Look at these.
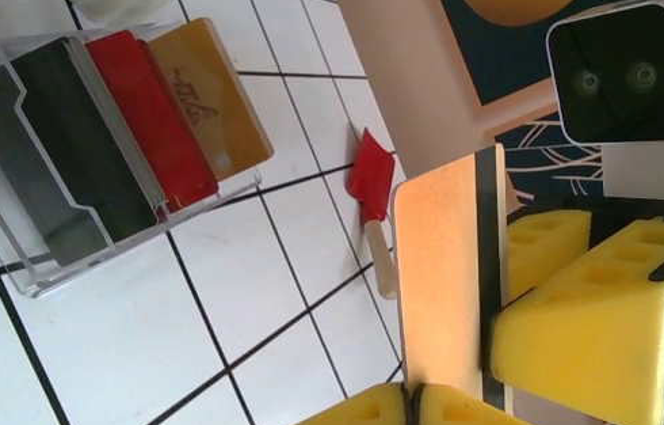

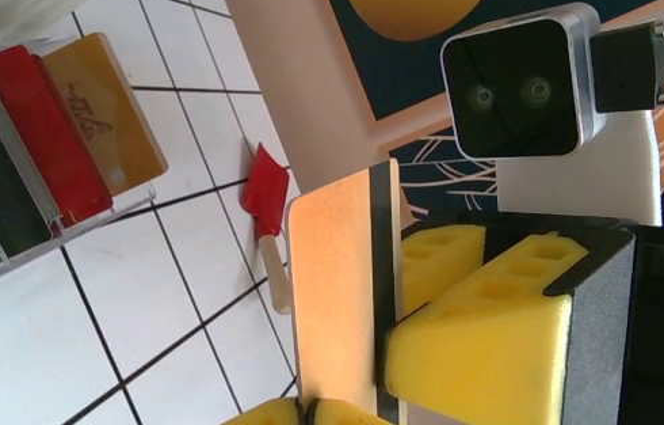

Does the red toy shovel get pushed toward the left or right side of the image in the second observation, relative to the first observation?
Left.
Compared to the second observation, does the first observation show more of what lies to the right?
No.
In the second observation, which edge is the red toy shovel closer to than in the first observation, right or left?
Left.
